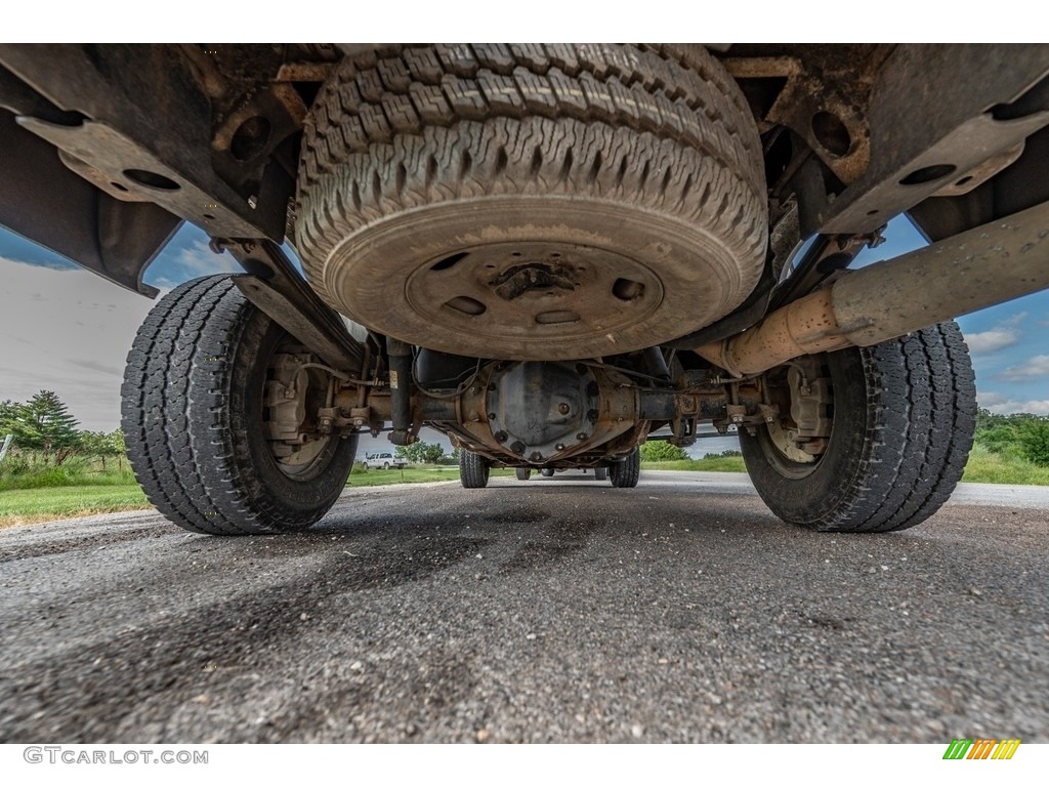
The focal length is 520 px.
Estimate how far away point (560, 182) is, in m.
0.728
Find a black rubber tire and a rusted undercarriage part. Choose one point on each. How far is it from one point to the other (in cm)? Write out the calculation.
Black rubber tire: at (538, 166), depth ≈ 71.6 cm
Rusted undercarriage part: at (552, 411), depth ≈ 150.4 cm
Gap in the image plane ≈ 36.9 cm
Depth gap = 150.4 - 71.6 = 78.8 cm
Total distance = √(gap in the image plane² + depth gap²) = √(36.9² + 78.8²) = 87.0 cm
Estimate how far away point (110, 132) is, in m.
0.666
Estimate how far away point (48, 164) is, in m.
0.870
